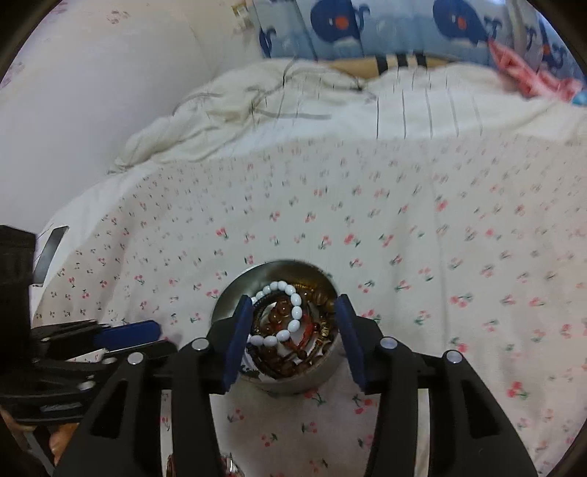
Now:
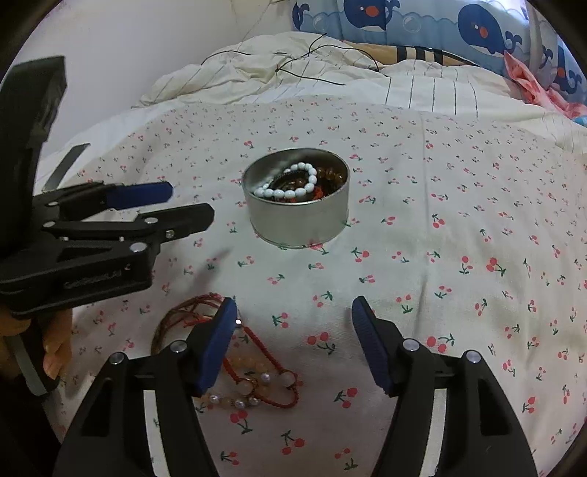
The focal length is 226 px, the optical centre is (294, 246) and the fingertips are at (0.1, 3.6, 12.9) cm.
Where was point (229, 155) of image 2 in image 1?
[203, 249]
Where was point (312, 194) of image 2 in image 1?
[298, 332]
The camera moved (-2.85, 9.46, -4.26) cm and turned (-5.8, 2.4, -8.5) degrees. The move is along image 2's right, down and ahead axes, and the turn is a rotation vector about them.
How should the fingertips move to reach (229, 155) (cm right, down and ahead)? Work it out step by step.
Same point in image 1: (203, 249)
Lens distortion: too large to triangulate
Depth ≈ 30.3 cm
Right of the camera ≈ -9.6 cm
Down from the camera ≈ -13.3 cm
From the fingertips = (right, down, depth) - fingertips = (-9.6, -13.3, 30.3) - (0.1, 3.6, 12.9) = (-9.7, -16.9, 17.4) cm
Would the fingertips close on that exact spot? no
